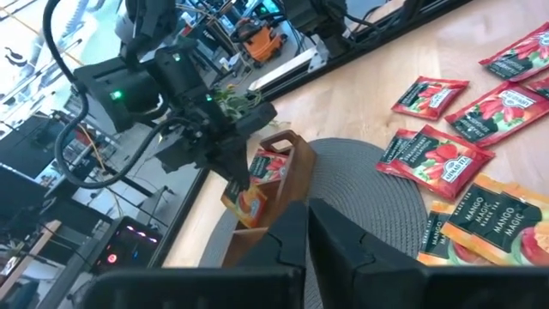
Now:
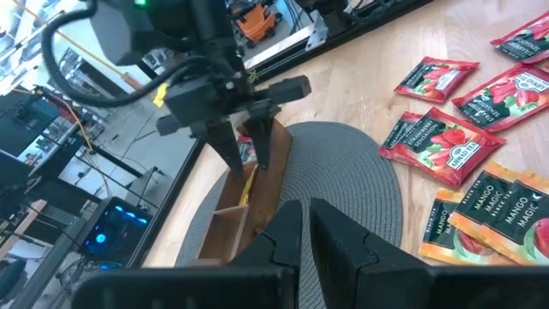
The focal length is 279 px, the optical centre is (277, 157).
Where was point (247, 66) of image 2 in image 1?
[253, 87]
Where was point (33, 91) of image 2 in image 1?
[51, 116]
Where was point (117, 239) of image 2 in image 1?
[127, 259]
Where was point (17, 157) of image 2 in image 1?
[34, 179]
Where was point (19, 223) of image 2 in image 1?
[34, 244]
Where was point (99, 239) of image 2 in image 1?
[110, 259]
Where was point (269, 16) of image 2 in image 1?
[275, 38]
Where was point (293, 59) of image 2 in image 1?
[297, 80]
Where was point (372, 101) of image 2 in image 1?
[371, 119]
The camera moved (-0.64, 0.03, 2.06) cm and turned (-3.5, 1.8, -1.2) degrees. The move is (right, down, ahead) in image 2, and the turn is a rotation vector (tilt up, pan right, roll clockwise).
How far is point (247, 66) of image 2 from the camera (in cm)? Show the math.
Same point in image 1: (253, 87)
Lens distortion: small
With the camera's turn undone = (253, 87) rotated by (3.5, -1.8, 1.2) degrees = (245, 68)
Disparity in x = 245 − 247 = -2 px, too small to triangulate
Estimated depth ≈ 78.8 cm
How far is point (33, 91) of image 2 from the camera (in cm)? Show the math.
Same point in image 1: (51, 116)
Lens distortion: small
With the camera's turn undone = (51, 116) rotated by (3.5, -1.8, 1.2) degrees = (34, 92)
Disparity in x = 34 − 33 = 1 px, too small to triangulate
Estimated depth ≈ 259.8 cm
